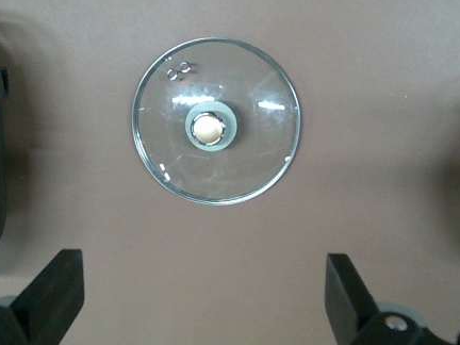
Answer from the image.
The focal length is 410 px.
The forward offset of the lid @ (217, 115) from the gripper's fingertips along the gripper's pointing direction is 38.7 cm.
